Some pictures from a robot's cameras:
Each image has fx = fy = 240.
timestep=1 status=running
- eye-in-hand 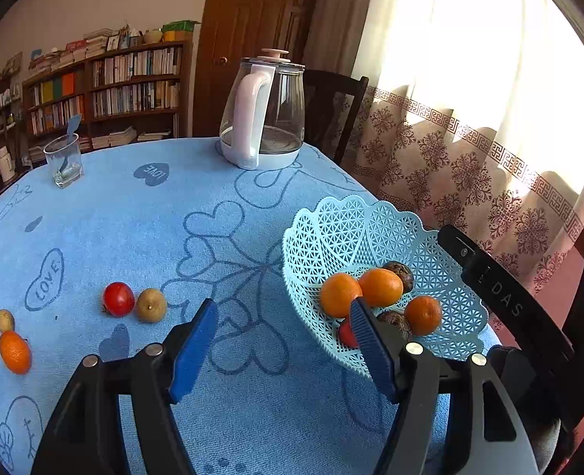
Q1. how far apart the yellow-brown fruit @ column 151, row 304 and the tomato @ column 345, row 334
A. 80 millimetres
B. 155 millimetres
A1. B

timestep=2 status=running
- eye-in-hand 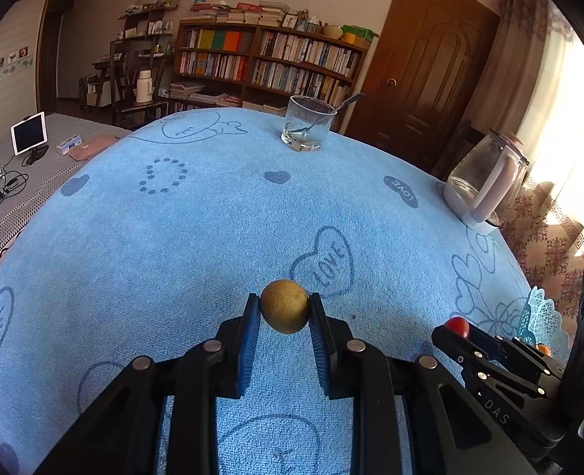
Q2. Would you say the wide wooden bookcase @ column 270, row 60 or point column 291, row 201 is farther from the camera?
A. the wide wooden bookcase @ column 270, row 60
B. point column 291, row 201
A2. A

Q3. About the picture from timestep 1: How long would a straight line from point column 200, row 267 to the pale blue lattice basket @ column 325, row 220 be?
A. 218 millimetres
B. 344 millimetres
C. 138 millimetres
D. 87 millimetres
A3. C

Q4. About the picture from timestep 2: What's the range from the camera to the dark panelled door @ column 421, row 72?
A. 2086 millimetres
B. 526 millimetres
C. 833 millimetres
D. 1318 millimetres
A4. D

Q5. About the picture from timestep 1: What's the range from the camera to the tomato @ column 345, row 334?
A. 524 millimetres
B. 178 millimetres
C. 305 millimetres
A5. B

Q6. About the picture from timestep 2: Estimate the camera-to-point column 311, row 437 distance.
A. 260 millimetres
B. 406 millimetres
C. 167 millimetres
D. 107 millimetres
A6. D

